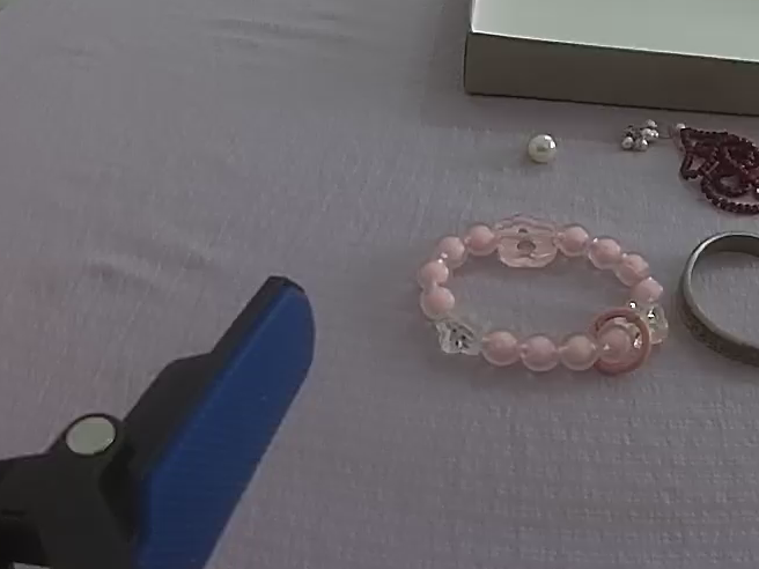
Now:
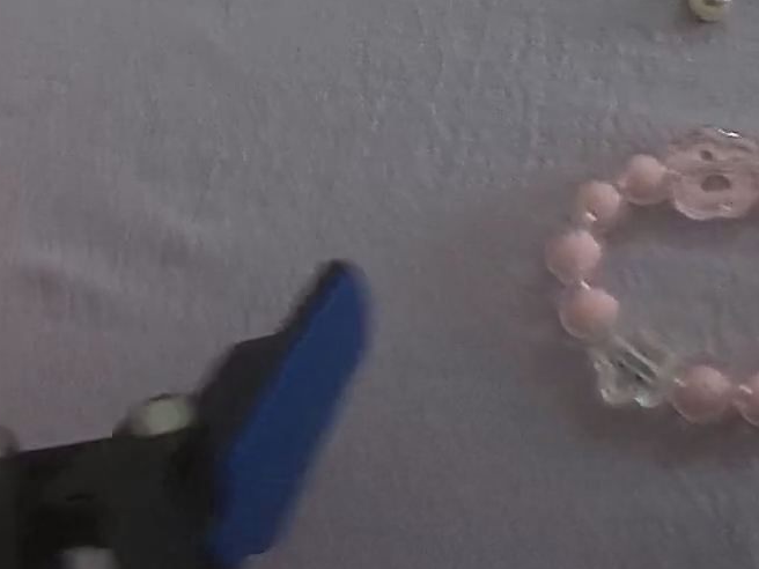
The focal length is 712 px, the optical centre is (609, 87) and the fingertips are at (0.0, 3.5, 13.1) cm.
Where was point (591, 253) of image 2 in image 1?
[443, 273]
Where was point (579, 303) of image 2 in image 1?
[431, 296]
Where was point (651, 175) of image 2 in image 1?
[485, 237]
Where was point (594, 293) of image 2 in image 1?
[441, 291]
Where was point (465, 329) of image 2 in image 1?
[364, 312]
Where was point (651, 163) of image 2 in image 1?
[485, 230]
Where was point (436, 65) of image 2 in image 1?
[364, 180]
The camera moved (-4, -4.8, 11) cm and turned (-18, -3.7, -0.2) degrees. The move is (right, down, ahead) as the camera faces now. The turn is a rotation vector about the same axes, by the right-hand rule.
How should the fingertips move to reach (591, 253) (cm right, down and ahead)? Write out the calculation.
Match in image 1: (443, 273)
Lens distortion: small
Corrected for the turn = (443, 273) rotated by (18, 3.7, 0.2) degrees = (495, 44)
Disparity in y = 44 − 253 = -209 px
Pixels from centre = 44 − 87 = -43 px
Depth = (focal length × move down − pixels from centre × move ahead) / disparity = (712 × (-4.8) − (-43) × 11) / (-209) = (-3417.6 − (-473)) / (-209) = -2944.6 / (-209) = 14.1 cm
Right of the camera = (x − centre x) × depth / focal length = (591 − 609) × 14.1 / 712 = -0.4 cm
Down from the camera = (y − centre y) × depth / focal length = (253 − 87) × 14.1 / 712 = 3.3 cm
From the fingertips = (right, down, depth) − fingertips = (-0.4, 3.3, 14.1) − (0.0, 3.5, 13.1) = (-0.4, -0.2, 1.0) cm
If I closed now, would that point be between the fingertips? maybe
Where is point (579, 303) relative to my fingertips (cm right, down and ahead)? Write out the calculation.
Match in image 1: (431, 296)
Lens distortion: small
Corrected for the turn = (431, 296) rotated by (18, 3.7, 0.2) degrees = (485, 65)
Disparity in y = 65 − 303 = -238 px
Pixels from centre = 65 − 87 = -22 px
Depth = (focal length × move down − pixels from centre × move ahead) / disparity = (712 × (-4.8) − (-22) × 11) / (-238) = (-3417.6 − (-242)) / (-238) = -3175.6 / (-238) = 13.3 cm
Right of the camera = (x − centre x) × depth / focal length = (579 − 609) × 13.3 / 712 = -0.6 cm
Down from the camera = (y − centre y) × depth / focal length = (303 − 87) × 13.3 / 712 = 4.0 cm
From the fingertips = (right, down, depth) − fingertips = (-0.6, 4.0, 13.3) − (0.0, 3.5, 13.1) = (-0.6, 0.5, 0.2) cm
If I closed now, would that point be between the fingertips? yes
